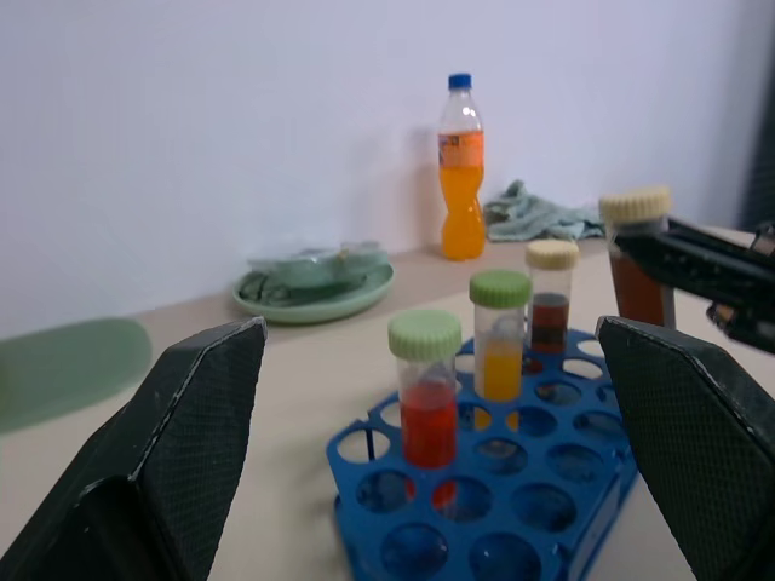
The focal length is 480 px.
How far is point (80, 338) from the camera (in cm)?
51.9
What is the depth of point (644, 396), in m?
0.083
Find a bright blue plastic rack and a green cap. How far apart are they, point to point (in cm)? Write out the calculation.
Bright blue plastic rack: pixel (541, 489), depth: about 22.2 cm
Green cap: pixel (420, 335), depth: about 21.1 cm
Gap in the image plane: about 9.3 cm
Depth gap = 22.2 - 21.1 = 1.1 cm
Total distance = sqrt(gap in the image plane^2 + depth gap^2) = sqrt(9.3^2 + 1.1^2) = 9.4 cm
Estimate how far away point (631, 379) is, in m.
0.088
